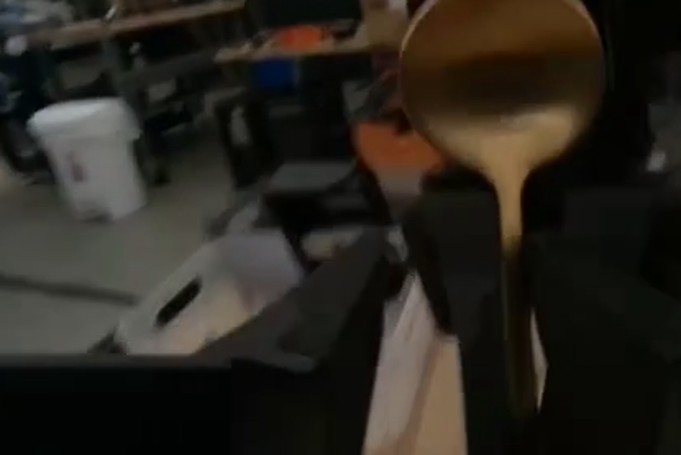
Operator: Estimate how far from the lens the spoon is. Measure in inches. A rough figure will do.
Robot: 5 in
